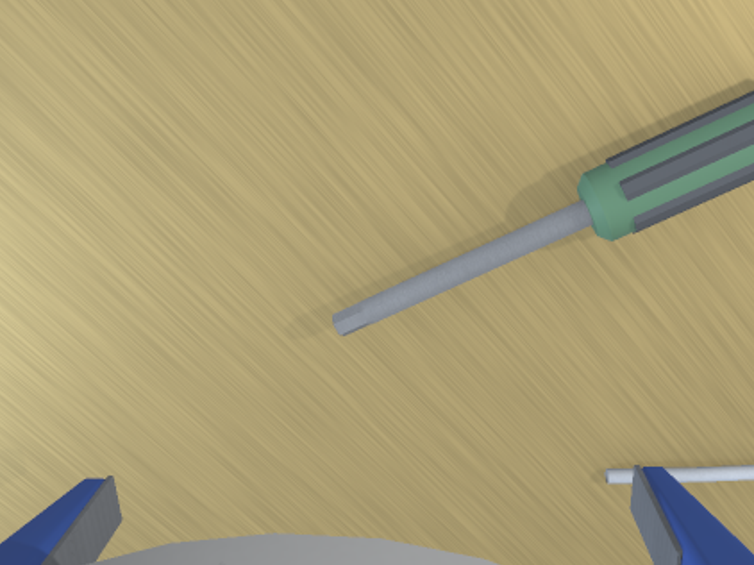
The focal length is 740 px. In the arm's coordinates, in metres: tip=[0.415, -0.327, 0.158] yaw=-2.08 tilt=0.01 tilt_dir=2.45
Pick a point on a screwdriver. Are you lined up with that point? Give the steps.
Screwdriver: pixel (654, 179)
Spot straight below the gripper: (404, 259)
Error right in the picture ≈ 0.070 m
Error up in the picture ≈ 0.028 m
Picture right, in the arm's axes = (cos(yaw), sin(yaw)) = (cos(-2.08), sin(-2.08)) = (-0.487, -0.873)
Picture up, in the arm's axes = (-sin(yaw), cos(yaw)) = (0.873, -0.487)
Move = error right × picture right + error up × picture up = 0.070 × (-0.487, -0.873) + 0.028 × (0.873, -0.487) = (-0.010, -0.075) m
New position = tip + move = (0.415, -0.327) + (-0.010, -0.075) = (0.405, -0.402) m
Distance to move = √((-0.010)² + (-0.075)²) = 0.076 m
Lined up (within 0.02 m)? 0.076 ≥ 0.02, so no
